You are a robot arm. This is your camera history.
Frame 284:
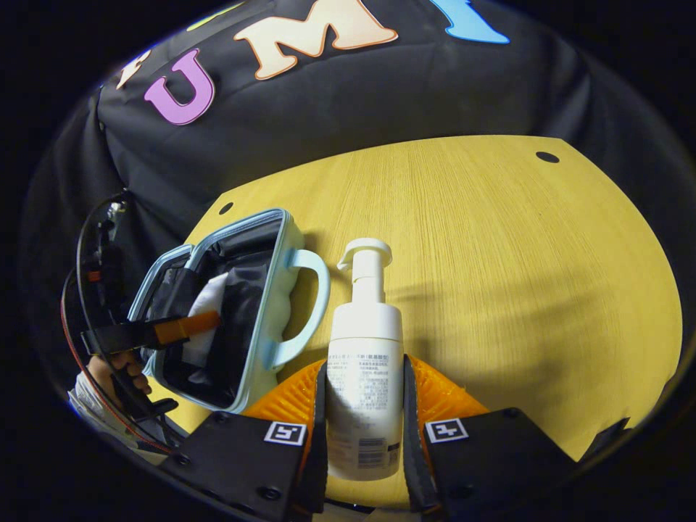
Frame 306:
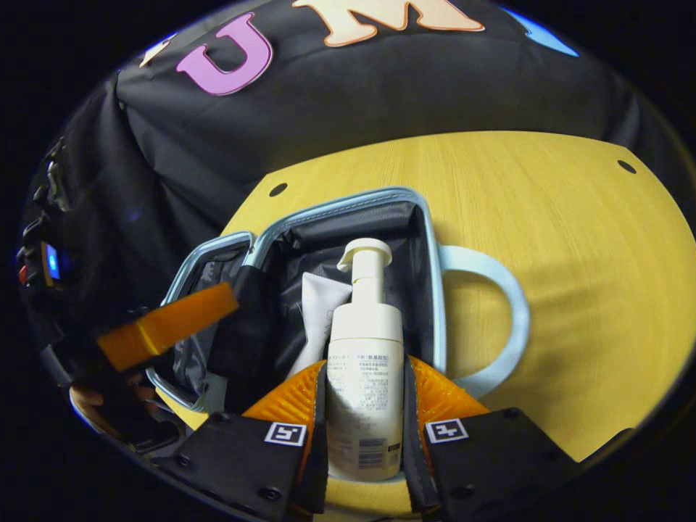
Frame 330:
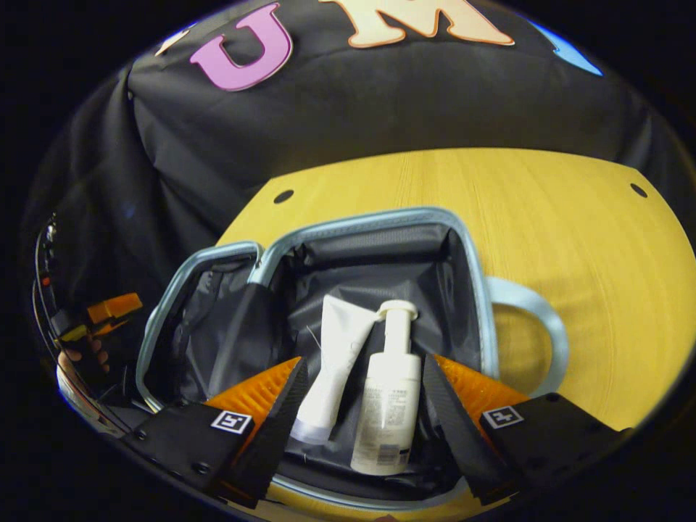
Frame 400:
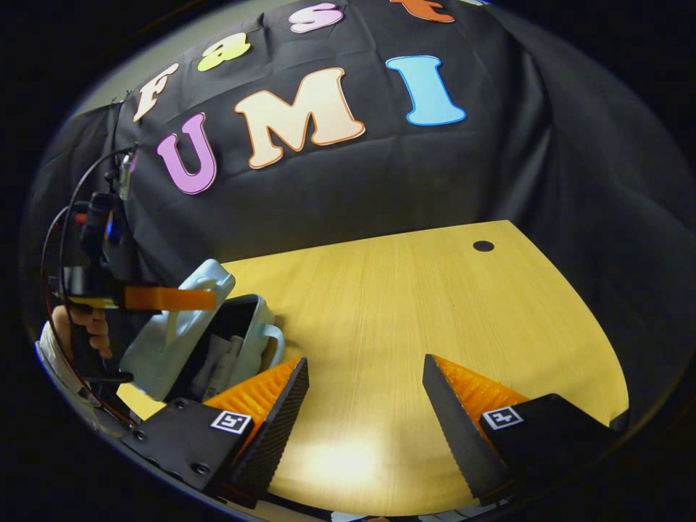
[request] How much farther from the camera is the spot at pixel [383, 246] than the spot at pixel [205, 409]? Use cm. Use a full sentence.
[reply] Behind the spot at pixel [205, 409], at a greater camera distance, sits the spot at pixel [383, 246], by 61.3cm.
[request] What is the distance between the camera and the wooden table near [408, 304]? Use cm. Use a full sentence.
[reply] The distance between the lens and the wooden table near [408, 304] is 44.8cm.
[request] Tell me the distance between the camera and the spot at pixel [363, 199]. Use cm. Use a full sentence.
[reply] In camera coordinates, the spot at pixel [363, 199] has a depth of 68.7cm.
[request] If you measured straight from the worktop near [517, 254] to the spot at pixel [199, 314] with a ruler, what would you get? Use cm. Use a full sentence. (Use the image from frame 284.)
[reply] The worktop near [517, 254] and the spot at pixel [199, 314] are 44.1cm apart.
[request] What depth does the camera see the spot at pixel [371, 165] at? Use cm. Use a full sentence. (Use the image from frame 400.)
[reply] From the lens, the spot at pixel [371, 165] is about 62.6cm away.
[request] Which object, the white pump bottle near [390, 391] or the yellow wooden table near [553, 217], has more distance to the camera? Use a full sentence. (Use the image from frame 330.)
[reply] Between the white pump bottle near [390, 391] and the yellow wooden table near [553, 217], the object deeper in the scene is the yellow wooden table.
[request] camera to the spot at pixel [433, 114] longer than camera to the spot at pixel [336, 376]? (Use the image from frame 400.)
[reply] yes
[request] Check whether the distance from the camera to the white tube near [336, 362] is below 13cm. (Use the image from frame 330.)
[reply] no
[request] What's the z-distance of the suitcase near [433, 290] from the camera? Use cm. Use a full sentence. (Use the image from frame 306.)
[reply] By my estimate, the suitcase near [433, 290] is 17.1cm from the camera.
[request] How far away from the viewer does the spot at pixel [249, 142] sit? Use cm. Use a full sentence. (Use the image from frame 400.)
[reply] By my estimate, the spot at pixel [249, 142] is 61.0cm from the camera.
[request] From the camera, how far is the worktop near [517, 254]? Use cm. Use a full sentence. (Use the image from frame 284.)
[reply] The worktop near [517, 254] has a depth from the camera of 24.9cm.
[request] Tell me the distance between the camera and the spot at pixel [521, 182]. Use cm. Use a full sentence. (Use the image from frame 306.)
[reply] Measured from the camera, the spot at pixel [521, 182] is 29.0cm away.
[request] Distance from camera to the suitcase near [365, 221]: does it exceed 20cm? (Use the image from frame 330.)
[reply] yes
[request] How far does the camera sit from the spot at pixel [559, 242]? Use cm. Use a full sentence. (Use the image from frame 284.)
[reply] By my estimate, the spot at pixel [559, 242] is 22.8cm from the camera.
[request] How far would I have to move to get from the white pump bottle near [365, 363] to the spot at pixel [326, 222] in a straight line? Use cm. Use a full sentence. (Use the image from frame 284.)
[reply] As the crow flies, the white pump bottle near [365, 363] to the spot at pixel [326, 222] is 34.9cm.
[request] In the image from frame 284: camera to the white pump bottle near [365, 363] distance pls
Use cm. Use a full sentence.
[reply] From the lens, the white pump bottle near [365, 363] is about 11.1cm away.
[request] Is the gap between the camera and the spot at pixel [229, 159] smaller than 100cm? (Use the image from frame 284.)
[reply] yes
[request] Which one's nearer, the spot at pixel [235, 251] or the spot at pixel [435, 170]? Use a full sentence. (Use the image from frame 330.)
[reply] Of the spot at pixel [235, 251] and the spot at pixel [435, 170], the one in front from the camera's view is the spot at pixel [235, 251].
